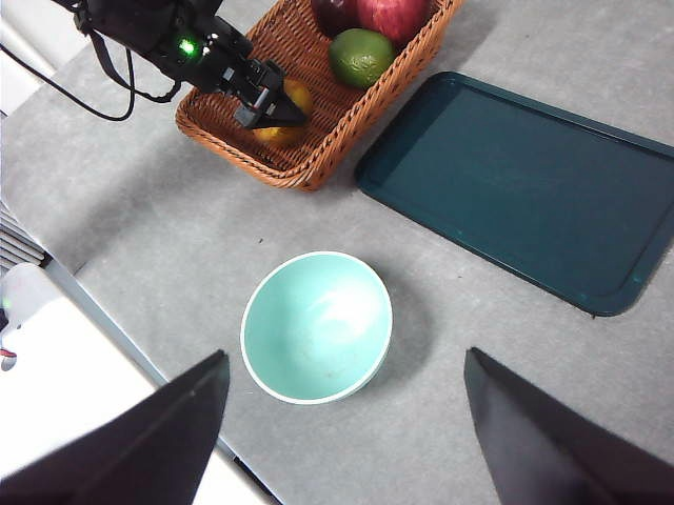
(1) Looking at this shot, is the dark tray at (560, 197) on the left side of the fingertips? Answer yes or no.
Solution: No.
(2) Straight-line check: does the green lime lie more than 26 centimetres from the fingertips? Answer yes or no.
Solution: Yes.
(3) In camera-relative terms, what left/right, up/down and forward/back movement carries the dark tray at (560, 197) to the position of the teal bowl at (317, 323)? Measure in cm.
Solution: left: 21, then down: 11, then forward: 1
